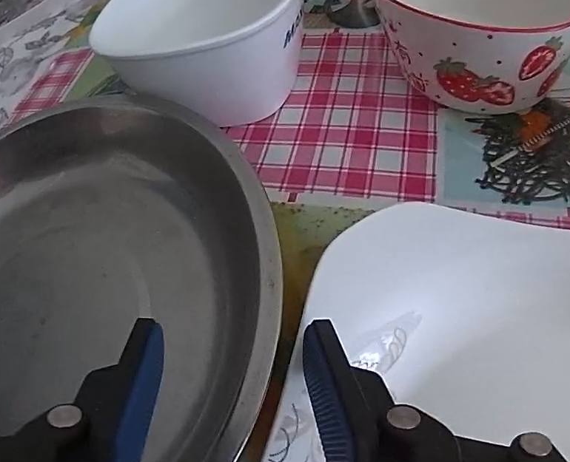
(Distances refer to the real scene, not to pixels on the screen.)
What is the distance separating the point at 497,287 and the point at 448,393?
0.038m

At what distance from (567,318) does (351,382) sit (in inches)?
3.64

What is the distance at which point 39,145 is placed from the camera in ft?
0.716

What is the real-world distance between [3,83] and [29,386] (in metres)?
0.283

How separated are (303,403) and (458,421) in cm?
5.1

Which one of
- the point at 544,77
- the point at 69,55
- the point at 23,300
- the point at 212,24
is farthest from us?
the point at 69,55

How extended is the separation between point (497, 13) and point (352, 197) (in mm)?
143

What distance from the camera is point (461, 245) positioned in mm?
140

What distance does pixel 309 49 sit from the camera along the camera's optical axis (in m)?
0.255

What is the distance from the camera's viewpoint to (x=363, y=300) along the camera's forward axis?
0.139 meters

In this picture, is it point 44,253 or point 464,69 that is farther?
point 44,253

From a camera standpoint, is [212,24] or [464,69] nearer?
[464,69]

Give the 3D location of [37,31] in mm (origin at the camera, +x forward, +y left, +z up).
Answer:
(368, 239, 197)

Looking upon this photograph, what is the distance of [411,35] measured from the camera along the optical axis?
0.172 m

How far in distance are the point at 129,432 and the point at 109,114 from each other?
0.560 ft

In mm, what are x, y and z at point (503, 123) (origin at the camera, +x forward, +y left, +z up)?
(199, -107, 50)

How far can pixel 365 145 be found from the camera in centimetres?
20.6

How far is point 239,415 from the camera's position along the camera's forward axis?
4.69 inches

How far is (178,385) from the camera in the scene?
0.157 meters

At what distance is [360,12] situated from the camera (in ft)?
0.872

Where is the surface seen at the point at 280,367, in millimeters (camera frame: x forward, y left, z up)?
(156, 1, -48)

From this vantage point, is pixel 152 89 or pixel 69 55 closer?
pixel 152 89

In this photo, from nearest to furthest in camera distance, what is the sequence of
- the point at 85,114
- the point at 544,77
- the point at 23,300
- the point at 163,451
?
the point at 163,451 → the point at 544,77 → the point at 23,300 → the point at 85,114
